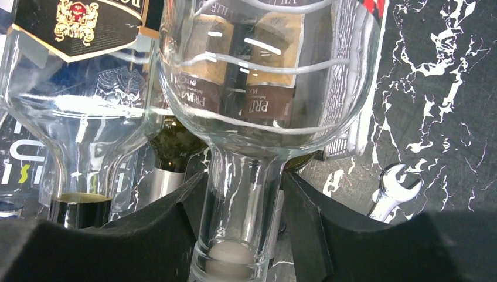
If the arm must grab whichever item is horizontally nearer the left edge of the image, which does it take, the wrench at (395, 195) or the wine bottle at (174, 144)?
the wine bottle
If the wrench at (395, 195) tows the wine bottle at (174, 144) behind it, which way is the pair heading in the image, right or left?
right
